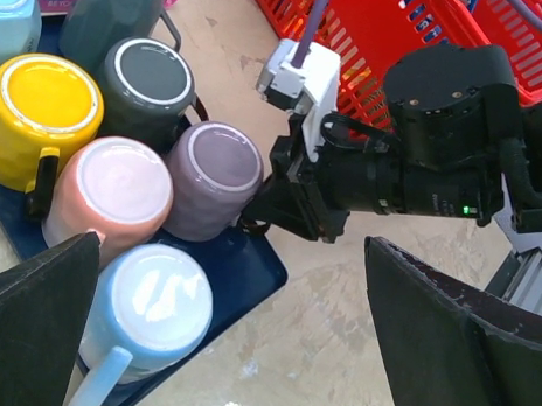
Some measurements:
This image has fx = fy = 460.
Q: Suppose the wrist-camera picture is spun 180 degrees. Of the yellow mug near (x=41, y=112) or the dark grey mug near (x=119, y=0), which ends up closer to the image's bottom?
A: the dark grey mug
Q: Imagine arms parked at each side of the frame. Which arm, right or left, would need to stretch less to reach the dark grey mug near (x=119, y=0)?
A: left
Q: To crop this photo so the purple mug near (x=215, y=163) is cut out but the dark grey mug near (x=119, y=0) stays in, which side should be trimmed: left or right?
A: right
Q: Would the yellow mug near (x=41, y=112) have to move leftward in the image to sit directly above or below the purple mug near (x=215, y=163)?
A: no
